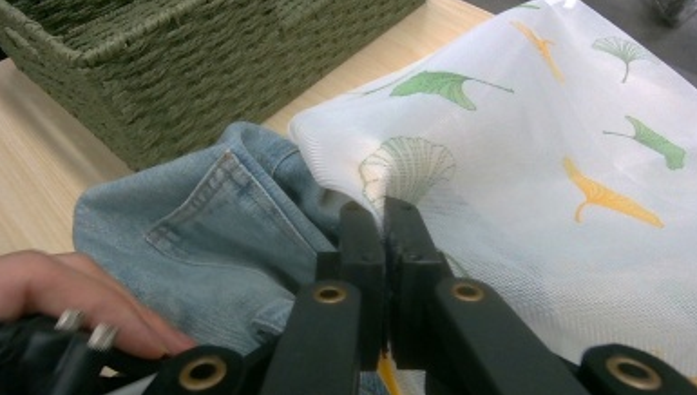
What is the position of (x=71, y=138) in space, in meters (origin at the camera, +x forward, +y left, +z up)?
(0.336, 0.241, 0.051)

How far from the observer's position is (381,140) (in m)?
0.166

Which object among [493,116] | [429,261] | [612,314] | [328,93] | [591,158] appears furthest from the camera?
[328,93]

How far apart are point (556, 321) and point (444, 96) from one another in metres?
0.118

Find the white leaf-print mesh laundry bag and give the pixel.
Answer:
(536, 156)

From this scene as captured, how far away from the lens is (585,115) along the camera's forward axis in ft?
0.886

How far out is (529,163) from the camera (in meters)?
0.231

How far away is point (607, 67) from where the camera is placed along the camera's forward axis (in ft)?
0.958

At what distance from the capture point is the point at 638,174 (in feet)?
0.830

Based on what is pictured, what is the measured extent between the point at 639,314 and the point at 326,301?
0.188 metres

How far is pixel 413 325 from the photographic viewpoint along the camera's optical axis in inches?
3.11

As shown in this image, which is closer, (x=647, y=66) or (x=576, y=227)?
(x=576, y=227)

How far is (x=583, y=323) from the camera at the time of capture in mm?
181

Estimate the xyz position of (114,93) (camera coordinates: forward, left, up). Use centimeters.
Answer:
(23.3, 14.0, 6.3)

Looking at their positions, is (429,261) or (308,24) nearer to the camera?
(429,261)

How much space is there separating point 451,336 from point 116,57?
0.792ft

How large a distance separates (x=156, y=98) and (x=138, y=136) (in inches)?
1.13

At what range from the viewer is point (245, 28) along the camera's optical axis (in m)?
0.282
